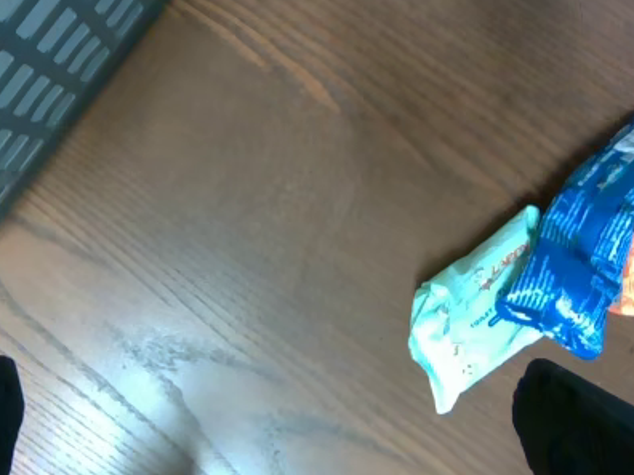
How far do the fingertips need to slide left or right to match up with the pale green packet? No need to be exact.
Right by 13 cm.
How far must the end effector move forward until its tips are level with the pale green packet? No need to be exact.
~18 cm.
